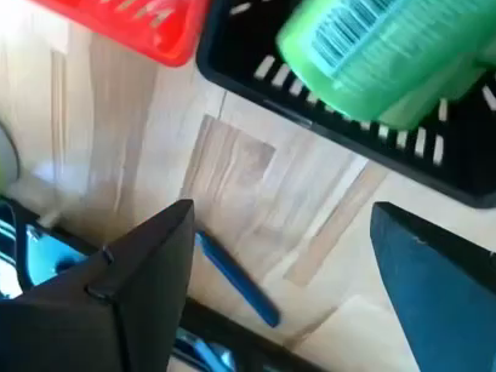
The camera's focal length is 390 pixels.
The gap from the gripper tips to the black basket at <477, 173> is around 8 centimeters.
